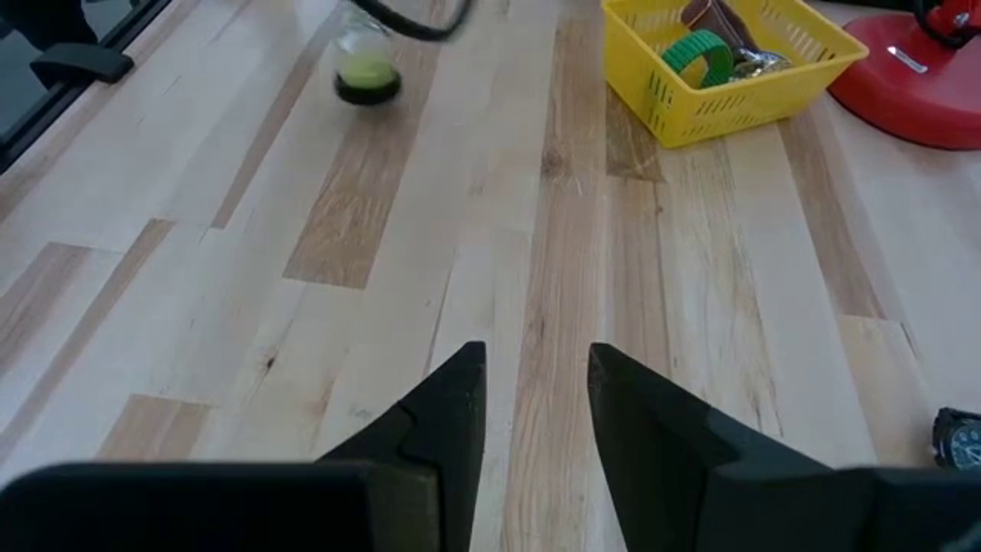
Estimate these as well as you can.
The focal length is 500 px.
**Does the extended centerline of the gripper come within 5 centimetres of the yellow tray at column 685, row 114? Write 1 for yes and 0 for no.**
0

**how much further forward from the gripper tips to the yellow tray at column 685, row 114**
23.4 centimetres

